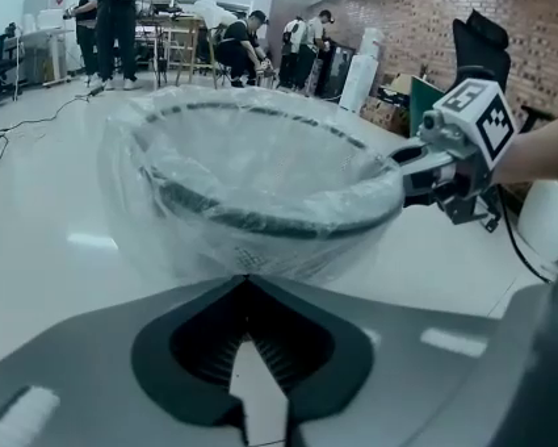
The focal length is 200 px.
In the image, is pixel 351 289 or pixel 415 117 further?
pixel 415 117

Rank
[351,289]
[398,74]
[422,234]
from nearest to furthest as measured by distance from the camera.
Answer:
[351,289] → [422,234] → [398,74]

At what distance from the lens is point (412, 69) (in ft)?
6.242

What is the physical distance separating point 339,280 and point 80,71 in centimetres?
554.4

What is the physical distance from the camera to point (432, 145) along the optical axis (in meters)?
0.200

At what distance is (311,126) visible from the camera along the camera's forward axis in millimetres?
212

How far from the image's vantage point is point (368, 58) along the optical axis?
2136 mm

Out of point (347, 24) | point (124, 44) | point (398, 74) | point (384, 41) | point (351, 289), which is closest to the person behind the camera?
point (351, 289)

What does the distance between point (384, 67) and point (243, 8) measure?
3.844 m

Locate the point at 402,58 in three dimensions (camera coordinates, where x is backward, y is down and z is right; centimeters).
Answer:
(-198.5, -215.1, 182.7)

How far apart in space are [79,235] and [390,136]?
248.0 cm

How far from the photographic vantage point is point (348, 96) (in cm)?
258.5

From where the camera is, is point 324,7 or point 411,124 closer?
point 411,124

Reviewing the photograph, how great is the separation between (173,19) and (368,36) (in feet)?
8.602

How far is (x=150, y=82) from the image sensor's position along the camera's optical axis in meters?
1.691

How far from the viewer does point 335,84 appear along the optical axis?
3.040 meters

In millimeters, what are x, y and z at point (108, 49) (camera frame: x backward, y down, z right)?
(-944, -1524, -1525)

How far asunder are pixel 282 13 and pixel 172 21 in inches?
174.44

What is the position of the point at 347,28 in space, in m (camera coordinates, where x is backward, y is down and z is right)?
(-2.701, -3.691, 1.521)

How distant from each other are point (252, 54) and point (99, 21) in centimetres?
173.2

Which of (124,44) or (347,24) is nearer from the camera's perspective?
(124,44)

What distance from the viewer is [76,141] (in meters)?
0.510

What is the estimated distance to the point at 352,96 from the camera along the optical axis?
2.518 meters
